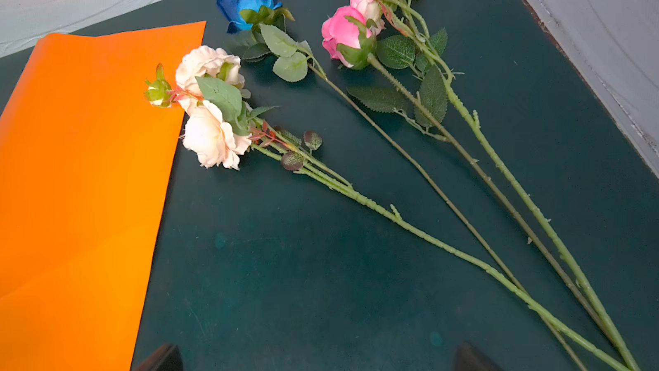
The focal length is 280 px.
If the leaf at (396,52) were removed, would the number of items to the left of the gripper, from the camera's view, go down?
no
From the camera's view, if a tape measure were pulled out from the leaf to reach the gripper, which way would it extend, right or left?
left
